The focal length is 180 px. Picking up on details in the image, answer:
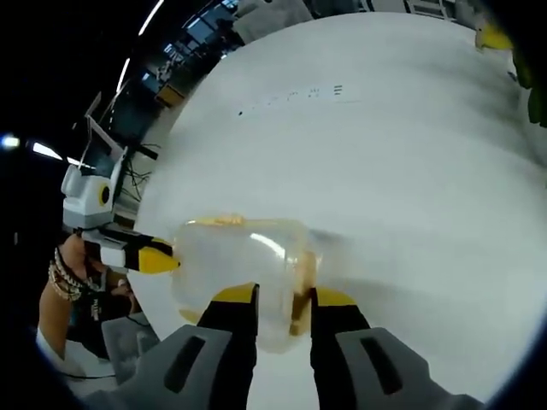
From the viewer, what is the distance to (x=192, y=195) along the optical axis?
13.48 inches

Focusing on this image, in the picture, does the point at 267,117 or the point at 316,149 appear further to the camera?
the point at 267,117

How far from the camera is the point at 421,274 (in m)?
0.12

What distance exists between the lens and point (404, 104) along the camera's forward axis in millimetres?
174

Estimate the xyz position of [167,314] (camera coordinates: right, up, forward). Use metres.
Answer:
(-0.254, -0.239, 0.292)

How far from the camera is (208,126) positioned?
1.348ft

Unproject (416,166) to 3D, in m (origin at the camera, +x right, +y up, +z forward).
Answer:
(0.147, 0.045, 0.153)

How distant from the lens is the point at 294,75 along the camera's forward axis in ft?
1.00

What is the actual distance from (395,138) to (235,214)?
23.9 cm

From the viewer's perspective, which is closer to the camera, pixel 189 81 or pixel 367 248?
pixel 367 248

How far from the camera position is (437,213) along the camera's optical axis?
0.13 meters

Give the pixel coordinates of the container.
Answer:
(244, 260)

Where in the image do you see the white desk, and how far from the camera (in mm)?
[402, 171], 161 mm

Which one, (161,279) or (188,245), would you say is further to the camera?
(161,279)

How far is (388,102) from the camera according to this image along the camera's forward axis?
0.19 m

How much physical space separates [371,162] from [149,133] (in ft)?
20.98

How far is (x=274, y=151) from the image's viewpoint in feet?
0.85

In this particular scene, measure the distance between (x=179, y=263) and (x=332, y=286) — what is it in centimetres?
17.4

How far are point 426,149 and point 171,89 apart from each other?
5.40 meters

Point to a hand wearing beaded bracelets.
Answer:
[64,273]
